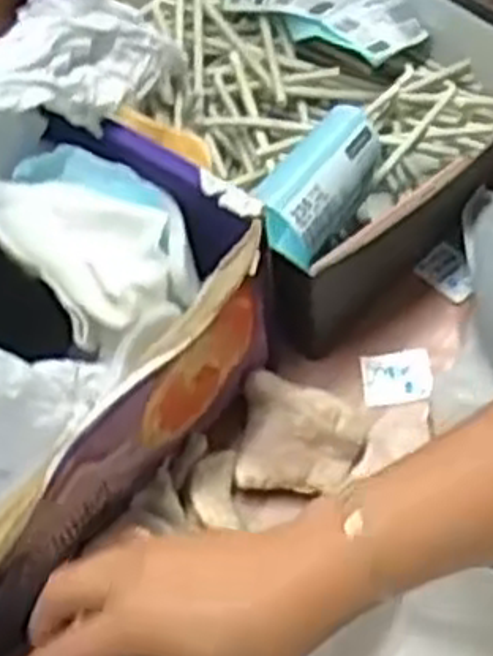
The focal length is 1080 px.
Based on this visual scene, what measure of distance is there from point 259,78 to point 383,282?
0.167 m

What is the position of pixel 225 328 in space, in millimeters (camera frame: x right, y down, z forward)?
(-12, 0, 621)

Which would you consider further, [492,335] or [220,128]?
[220,128]

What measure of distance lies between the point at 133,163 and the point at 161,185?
0.020m

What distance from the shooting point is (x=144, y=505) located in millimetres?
629

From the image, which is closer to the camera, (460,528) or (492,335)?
(460,528)

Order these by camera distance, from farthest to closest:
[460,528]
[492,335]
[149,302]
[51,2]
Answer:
[51,2]
[492,335]
[149,302]
[460,528]

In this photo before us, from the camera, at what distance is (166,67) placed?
73.1 centimetres

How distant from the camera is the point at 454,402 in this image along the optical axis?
2.164 feet

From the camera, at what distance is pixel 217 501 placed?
63.8 cm

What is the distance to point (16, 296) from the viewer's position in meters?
0.607

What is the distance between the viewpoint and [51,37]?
602mm

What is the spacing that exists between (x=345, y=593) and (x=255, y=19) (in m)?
0.474

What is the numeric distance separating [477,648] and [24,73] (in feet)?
1.292

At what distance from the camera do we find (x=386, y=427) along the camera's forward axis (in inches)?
26.88

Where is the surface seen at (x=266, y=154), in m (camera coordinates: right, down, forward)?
(0.014, -0.118, 0.734)

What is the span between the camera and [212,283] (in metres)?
0.585

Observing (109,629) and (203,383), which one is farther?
(203,383)

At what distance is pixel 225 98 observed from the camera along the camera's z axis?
761 mm

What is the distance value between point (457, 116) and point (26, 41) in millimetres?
314

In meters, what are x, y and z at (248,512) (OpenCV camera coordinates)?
(0.002, 0.109, 0.652)

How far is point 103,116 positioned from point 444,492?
30.3 centimetres

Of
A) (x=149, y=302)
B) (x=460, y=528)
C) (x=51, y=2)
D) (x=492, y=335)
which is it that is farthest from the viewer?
(x=51, y=2)
